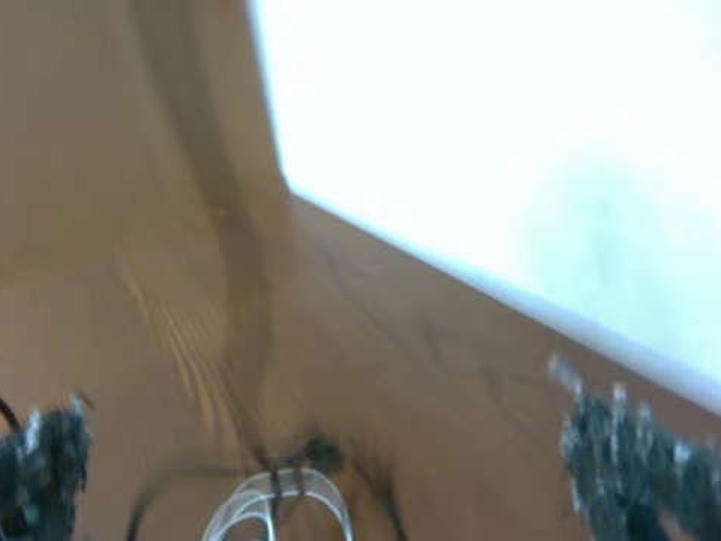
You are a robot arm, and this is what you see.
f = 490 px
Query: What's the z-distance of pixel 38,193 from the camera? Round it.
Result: roughly 72 cm
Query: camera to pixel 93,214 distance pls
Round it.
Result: roughly 78 cm
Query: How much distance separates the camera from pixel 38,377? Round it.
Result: roughly 51 cm
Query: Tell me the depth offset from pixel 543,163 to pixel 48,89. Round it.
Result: roughly 20 cm
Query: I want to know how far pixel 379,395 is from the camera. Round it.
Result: roughly 45 cm
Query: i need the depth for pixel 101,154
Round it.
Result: roughly 75 cm
